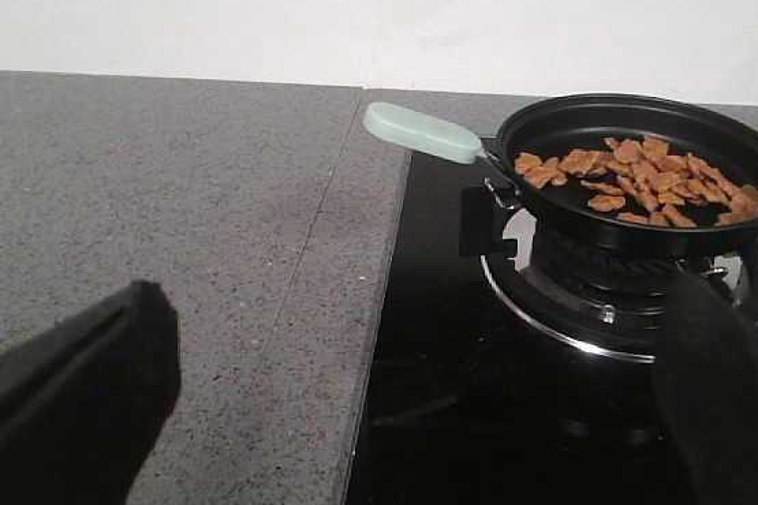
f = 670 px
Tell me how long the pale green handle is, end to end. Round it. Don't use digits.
seven centimetres

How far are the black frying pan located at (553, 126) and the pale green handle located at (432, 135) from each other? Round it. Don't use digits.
thirteen centimetres

